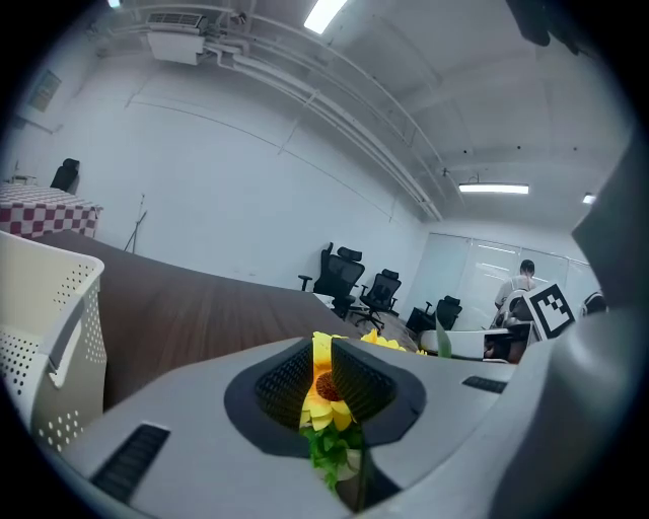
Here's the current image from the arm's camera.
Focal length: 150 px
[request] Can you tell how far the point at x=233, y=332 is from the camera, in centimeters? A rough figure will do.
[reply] Roughly 29 centimeters.
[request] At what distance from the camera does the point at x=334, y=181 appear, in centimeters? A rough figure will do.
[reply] Roughly 219 centimeters.
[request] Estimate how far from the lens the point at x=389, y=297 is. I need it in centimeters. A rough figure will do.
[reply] Roughly 254 centimeters.
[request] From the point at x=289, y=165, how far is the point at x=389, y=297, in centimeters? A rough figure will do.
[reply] Roughly 263 centimeters.
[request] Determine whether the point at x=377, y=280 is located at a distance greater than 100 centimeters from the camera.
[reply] Yep.
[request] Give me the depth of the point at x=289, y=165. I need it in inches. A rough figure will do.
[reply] Roughly 73 inches.
